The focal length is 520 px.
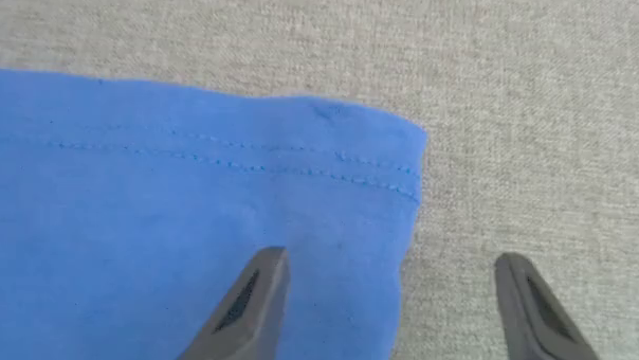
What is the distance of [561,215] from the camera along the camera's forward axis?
0.430 feet

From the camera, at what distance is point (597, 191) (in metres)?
0.133

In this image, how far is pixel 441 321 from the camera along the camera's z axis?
0.124 m

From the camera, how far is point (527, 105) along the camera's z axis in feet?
0.472

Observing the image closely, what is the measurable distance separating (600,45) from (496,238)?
7.0cm

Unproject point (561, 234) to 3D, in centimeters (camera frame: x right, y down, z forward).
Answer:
(6.3, 1.4, 12.9)

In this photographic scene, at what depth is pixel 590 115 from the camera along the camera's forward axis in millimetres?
142

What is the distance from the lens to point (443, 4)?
0.155 meters

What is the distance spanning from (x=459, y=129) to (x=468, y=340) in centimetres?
5.7

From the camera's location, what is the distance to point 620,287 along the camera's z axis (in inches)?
4.83

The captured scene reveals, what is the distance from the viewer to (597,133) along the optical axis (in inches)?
5.50

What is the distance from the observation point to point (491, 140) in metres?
0.141

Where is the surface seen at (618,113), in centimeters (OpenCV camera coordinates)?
(8.5, -1.9, 14.1)

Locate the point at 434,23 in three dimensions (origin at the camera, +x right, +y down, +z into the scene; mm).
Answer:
(34, -45, 152)
